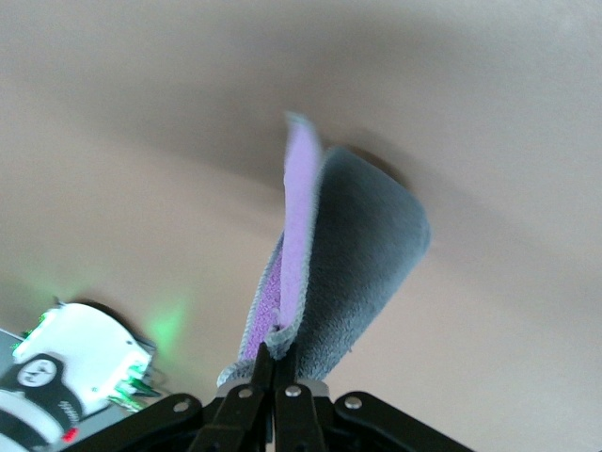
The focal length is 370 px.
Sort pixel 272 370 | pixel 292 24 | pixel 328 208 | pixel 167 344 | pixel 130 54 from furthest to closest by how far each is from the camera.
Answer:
pixel 167 344 > pixel 130 54 > pixel 292 24 > pixel 328 208 > pixel 272 370

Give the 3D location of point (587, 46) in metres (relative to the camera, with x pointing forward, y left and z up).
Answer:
(0.233, -0.183, 0.116)

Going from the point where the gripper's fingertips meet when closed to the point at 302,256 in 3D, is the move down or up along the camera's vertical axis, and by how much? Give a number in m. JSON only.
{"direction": "up", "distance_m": 0.047}

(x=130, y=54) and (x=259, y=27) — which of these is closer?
(x=259, y=27)

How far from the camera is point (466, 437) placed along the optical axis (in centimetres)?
49.0

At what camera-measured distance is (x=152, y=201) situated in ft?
1.368

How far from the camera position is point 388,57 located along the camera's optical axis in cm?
26.9

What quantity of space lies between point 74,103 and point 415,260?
37.0 centimetres

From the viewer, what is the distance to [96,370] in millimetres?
524

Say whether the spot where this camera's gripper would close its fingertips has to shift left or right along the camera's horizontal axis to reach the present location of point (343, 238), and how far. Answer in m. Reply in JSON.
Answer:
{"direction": "right", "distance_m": 0.034}

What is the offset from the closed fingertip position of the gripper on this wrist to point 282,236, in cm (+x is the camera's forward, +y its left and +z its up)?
(1.1, -0.1, 5.5)

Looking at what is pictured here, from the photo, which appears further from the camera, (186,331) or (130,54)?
(186,331)

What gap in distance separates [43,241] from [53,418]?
0.239 meters

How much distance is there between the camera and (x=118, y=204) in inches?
17.18

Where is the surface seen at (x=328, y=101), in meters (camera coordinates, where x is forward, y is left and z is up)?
(0.299, -0.021, 0.104)

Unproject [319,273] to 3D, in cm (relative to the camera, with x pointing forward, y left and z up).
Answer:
(18.1, -0.8, -2.3)

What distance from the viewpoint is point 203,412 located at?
0.373 ft

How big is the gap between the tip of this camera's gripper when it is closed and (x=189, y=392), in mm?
573

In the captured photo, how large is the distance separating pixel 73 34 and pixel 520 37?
14.53 inches

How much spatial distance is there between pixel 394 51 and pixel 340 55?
4.1cm

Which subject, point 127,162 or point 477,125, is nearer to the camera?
point 477,125

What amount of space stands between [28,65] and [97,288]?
1.044 feet

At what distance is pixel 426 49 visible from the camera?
10.19 inches

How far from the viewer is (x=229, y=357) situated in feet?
1.800

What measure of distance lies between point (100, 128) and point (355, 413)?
0.392m

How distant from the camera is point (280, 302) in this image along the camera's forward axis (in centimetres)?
15.2

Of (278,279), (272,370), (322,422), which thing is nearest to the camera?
(322,422)
